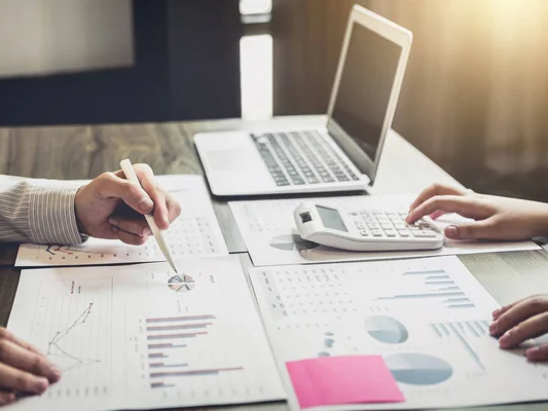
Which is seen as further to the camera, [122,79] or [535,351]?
[122,79]

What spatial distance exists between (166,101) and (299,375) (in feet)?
6.34

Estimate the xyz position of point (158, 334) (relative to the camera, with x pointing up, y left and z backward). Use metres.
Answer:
(-0.15, 0.13, -0.90)

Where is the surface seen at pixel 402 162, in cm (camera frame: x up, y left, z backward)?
(8, -25, -155)

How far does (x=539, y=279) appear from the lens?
3.43 ft

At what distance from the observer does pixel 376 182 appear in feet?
4.73

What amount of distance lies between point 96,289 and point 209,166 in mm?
516

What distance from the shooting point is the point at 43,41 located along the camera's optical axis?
255cm

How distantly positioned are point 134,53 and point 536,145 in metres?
1.32

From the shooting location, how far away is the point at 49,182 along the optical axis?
1.25 metres

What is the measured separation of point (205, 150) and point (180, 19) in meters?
1.03

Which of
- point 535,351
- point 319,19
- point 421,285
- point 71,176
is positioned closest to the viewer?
point 535,351

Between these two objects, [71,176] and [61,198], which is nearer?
[61,198]

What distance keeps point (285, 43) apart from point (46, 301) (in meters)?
1.77

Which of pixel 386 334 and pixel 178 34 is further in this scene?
pixel 178 34

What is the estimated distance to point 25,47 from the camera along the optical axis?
254 cm

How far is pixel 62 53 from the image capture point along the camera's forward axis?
101 inches

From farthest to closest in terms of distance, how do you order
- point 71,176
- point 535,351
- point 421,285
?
point 71,176 > point 421,285 > point 535,351

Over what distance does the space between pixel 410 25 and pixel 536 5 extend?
15.4 inches

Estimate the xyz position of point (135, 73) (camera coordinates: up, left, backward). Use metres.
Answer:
(0.44, 0.46, -2.62)

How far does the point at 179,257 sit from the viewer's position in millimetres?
1117

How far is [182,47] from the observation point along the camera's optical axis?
253 centimetres

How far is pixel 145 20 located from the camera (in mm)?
2576
